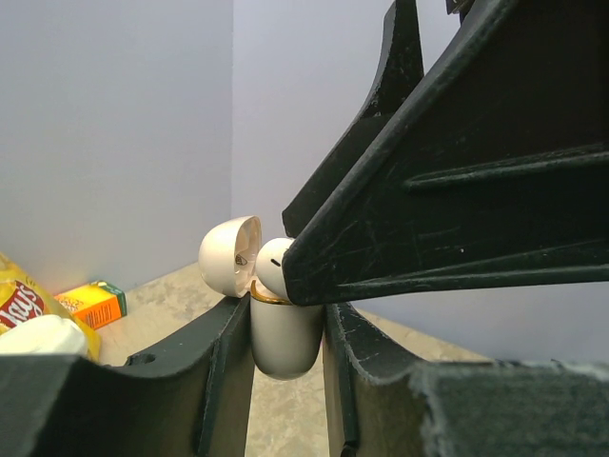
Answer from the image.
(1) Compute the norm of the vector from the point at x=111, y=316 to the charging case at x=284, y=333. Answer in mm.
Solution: Approximately 628 mm.
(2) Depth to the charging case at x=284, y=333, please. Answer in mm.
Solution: Approximately 105 mm.
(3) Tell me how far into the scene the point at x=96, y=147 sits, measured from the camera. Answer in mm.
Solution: Approximately 609 mm.
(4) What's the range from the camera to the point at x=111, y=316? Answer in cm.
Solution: Approximately 62.6 cm.
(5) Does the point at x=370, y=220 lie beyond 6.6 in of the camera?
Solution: Nope.
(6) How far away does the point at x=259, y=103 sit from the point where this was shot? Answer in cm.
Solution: Approximately 80.8 cm.
